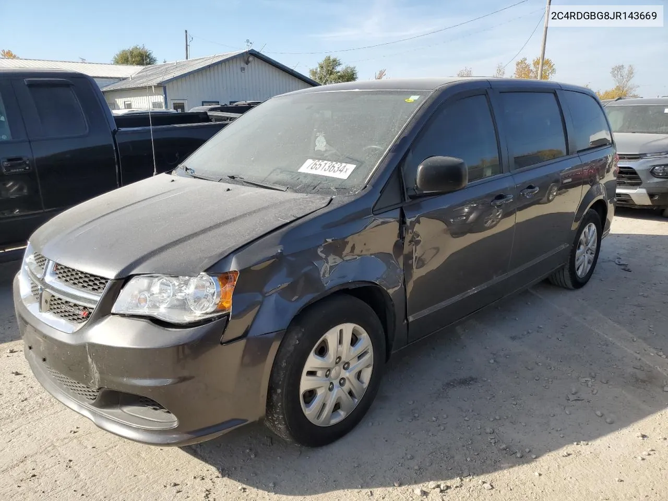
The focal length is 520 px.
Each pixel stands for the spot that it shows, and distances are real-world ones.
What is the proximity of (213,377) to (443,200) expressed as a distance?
1717 mm

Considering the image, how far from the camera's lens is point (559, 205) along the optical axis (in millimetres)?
4262

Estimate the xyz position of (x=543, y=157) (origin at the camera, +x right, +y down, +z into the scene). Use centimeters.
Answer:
(164, -73, 407)

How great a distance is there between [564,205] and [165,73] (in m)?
24.2

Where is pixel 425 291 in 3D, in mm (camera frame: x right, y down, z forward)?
(543, 244, 3096)

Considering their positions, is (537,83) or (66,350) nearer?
(66,350)

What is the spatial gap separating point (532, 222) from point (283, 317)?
2.43 m

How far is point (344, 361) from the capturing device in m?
2.68

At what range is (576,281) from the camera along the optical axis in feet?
16.3

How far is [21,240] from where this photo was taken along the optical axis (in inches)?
191

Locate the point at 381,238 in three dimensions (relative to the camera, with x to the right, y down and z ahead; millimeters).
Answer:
(254, -65, 2758)

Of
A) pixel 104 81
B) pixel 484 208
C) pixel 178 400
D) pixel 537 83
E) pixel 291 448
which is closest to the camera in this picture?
pixel 178 400

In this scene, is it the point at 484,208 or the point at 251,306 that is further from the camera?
the point at 484,208

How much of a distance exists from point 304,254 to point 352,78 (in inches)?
1651

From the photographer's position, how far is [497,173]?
141 inches

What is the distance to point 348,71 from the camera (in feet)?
142

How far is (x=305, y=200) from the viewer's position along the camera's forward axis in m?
2.73

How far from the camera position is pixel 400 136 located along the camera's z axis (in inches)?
117

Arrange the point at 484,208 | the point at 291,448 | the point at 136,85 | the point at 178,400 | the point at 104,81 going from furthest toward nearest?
the point at 104,81
the point at 136,85
the point at 484,208
the point at 291,448
the point at 178,400

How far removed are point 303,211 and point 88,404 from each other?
1348 millimetres

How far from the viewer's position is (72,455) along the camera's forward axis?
266cm

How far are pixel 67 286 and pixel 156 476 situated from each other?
3.30ft

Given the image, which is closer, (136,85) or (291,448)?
(291,448)
